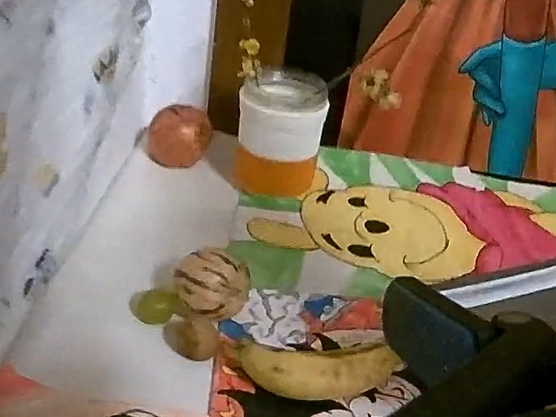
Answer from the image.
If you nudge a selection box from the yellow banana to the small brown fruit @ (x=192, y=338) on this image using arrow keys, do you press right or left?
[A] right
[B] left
B
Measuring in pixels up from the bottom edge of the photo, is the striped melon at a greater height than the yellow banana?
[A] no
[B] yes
B
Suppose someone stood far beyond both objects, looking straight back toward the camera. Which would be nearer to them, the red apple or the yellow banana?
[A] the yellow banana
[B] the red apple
B
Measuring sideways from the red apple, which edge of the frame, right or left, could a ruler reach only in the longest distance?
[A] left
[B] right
B
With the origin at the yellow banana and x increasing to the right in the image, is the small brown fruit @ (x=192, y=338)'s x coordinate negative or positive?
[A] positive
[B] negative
B
